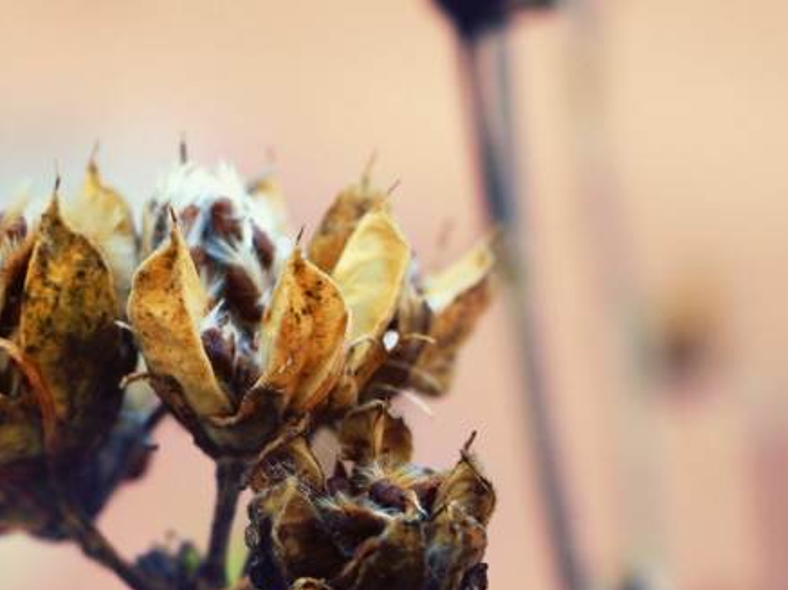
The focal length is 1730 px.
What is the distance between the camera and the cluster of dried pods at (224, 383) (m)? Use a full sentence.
From where the picture was taken, the cluster of dried pods at (224, 383) is about 0.125 m away.
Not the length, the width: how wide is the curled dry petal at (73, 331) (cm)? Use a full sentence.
The estimated width of the curled dry petal at (73, 331) is 0.7 cm.
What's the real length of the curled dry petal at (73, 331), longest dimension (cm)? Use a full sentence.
Taking its longest dimension, the curled dry petal at (73, 331) measures about 1.8 cm.
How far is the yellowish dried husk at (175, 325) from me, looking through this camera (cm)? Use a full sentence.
Measured from the camera, the yellowish dried husk at (175, 325) is 12.1 cm away.
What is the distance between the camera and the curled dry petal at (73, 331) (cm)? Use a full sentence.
The curled dry petal at (73, 331) has a depth from the camera of 12.5 cm.
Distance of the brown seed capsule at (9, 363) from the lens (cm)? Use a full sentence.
The brown seed capsule at (9, 363) appears at a camera distance of 12.7 cm.
